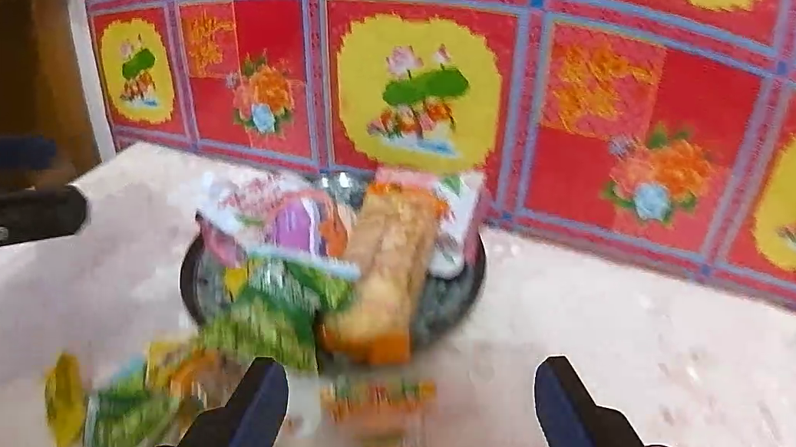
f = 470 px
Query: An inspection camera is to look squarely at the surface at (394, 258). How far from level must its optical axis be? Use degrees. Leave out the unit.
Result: 75
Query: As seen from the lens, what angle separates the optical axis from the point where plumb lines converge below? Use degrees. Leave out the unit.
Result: 54
